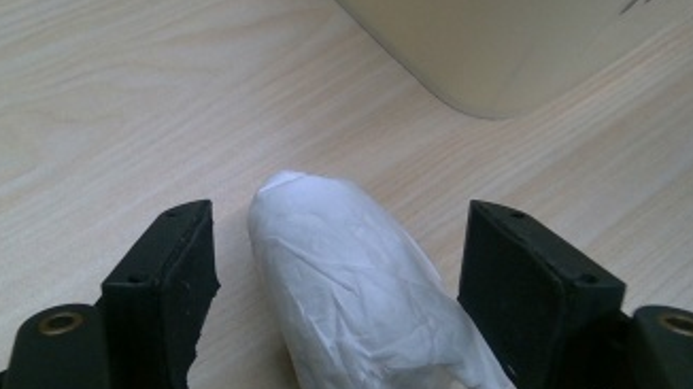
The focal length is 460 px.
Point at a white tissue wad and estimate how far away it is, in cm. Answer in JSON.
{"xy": [381, 334], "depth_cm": 9.3}
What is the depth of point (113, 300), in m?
0.070
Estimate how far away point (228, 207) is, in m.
0.152
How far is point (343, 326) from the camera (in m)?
0.094
